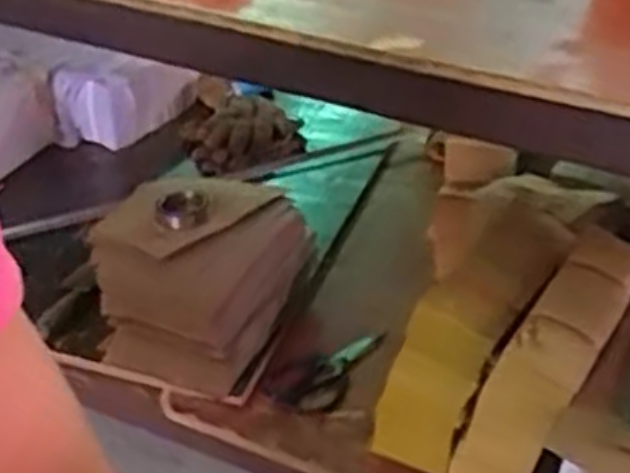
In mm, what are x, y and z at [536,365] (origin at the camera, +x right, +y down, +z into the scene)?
(214, 125, 977)

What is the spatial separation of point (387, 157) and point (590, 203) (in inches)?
16.70

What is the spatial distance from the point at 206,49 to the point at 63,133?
813 millimetres

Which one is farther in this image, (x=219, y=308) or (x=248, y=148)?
(x=248, y=148)

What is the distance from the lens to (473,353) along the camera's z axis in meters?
1.031

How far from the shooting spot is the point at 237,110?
1.666 meters

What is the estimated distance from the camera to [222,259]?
1.227 m

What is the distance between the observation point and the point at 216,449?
1182 mm

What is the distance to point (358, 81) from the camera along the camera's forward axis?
85.5 centimetres

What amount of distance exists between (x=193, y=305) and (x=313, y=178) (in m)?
0.464

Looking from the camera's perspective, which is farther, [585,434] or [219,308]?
[219,308]

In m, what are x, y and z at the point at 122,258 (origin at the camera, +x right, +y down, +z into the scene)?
(-0.242, 0.027, 1.241)

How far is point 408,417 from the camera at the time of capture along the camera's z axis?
110.1cm

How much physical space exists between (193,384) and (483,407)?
34.5cm

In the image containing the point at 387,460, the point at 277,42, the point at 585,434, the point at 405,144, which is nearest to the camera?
the point at 277,42

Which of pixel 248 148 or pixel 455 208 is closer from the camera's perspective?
pixel 455 208

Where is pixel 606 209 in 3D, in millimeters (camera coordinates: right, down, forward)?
(349, -32, 1226)

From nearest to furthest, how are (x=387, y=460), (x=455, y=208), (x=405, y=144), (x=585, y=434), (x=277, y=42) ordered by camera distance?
(x=277, y=42) < (x=585, y=434) < (x=387, y=460) < (x=455, y=208) < (x=405, y=144)

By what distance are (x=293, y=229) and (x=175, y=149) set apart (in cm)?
43.1

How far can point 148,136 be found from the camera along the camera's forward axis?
1.642 m

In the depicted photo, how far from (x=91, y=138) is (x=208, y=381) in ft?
2.047

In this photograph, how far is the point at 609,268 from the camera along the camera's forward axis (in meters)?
1.110

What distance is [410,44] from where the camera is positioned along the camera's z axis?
0.831 metres
